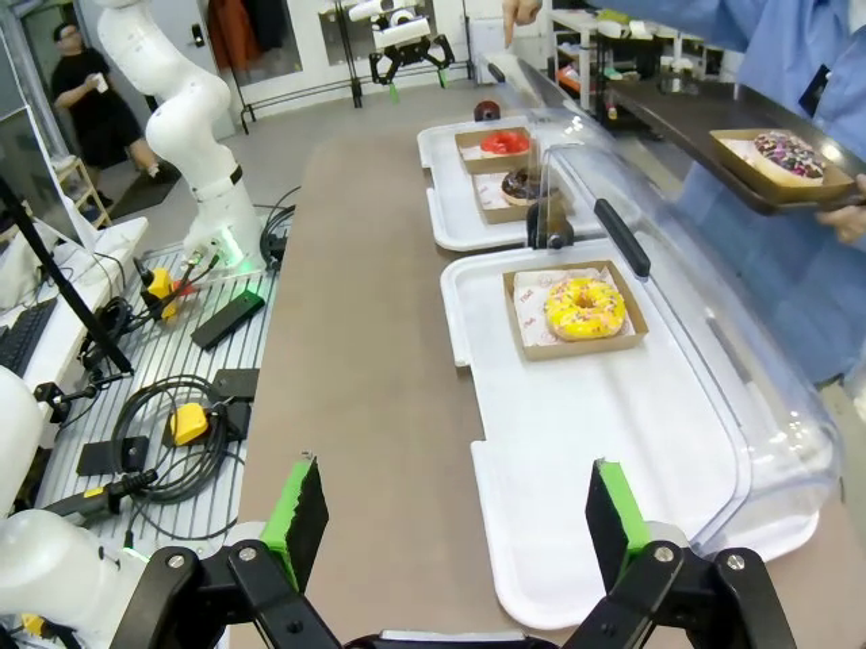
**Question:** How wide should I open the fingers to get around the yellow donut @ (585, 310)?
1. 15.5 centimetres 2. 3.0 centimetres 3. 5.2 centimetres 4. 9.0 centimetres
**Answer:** 4

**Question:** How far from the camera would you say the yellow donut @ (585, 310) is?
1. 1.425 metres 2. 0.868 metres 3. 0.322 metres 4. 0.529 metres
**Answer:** 4

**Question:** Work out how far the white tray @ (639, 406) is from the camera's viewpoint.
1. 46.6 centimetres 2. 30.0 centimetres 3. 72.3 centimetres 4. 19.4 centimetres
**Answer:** 1

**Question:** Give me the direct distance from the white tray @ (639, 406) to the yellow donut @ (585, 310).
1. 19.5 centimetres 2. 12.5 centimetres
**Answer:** 2

